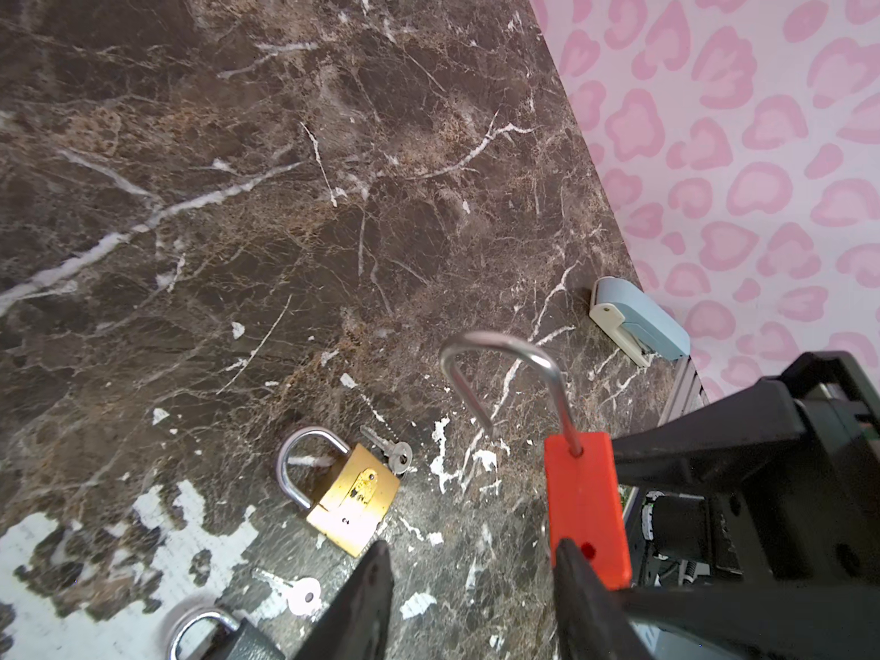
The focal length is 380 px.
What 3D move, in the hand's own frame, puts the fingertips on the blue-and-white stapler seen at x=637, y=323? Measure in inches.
8.1in right, then 3.9in down, then 13.9in forward.
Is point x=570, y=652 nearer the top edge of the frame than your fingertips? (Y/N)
N.
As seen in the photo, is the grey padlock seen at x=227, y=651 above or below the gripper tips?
Below.
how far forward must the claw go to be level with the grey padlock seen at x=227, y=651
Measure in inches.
1.5in.
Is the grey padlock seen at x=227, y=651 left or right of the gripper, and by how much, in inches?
4.3in left.
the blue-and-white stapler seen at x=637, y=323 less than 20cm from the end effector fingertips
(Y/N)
N.
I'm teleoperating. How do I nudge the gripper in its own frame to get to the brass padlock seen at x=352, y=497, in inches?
2.6in left, then 3.4in down, then 3.9in forward.
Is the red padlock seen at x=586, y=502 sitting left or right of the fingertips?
Right.
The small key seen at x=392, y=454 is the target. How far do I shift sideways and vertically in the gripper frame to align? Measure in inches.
2.0in left, then 3.6in down.
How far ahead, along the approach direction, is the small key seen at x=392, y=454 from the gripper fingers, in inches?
5.5in.
